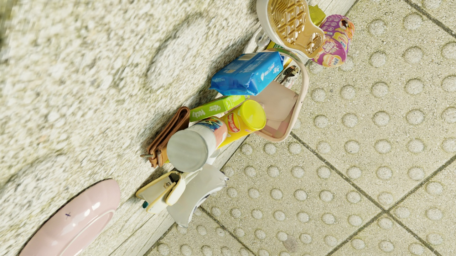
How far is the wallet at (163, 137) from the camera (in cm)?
62.5
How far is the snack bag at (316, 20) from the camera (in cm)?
88.7
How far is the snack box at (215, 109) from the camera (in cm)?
69.5
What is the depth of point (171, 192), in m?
0.828
